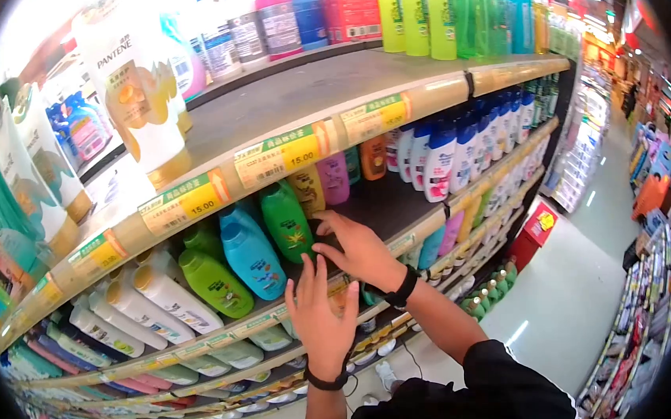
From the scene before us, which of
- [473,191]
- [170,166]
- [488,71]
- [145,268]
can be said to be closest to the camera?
[170,166]

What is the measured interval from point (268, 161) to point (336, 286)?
279 mm

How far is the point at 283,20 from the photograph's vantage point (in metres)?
0.39

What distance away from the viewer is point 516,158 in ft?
1.86

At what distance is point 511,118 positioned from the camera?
0.47 metres

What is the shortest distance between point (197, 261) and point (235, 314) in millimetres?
141

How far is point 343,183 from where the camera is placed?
0.49m

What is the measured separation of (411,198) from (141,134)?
1.842 ft

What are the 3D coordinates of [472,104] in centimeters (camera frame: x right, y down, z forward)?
(30.0, -22.4, 43.0)

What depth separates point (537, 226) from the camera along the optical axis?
4.092 ft

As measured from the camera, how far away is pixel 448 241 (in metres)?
0.64

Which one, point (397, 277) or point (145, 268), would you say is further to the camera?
point (397, 277)

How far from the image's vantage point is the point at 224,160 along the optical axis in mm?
189

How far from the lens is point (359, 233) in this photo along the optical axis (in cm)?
35.1

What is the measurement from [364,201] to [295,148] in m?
0.40

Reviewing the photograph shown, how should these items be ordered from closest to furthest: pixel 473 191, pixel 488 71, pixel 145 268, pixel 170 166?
pixel 170 166, pixel 145 268, pixel 488 71, pixel 473 191

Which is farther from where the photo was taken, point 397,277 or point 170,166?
point 397,277

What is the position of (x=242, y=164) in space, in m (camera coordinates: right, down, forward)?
(-0.079, -0.038, 0.194)

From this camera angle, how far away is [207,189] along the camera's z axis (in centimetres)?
18.9

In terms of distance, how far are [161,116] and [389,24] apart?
0.42 m

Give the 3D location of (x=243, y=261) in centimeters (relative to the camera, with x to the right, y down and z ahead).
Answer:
(-12.2, 7.0, 30.3)

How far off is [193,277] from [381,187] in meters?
0.45
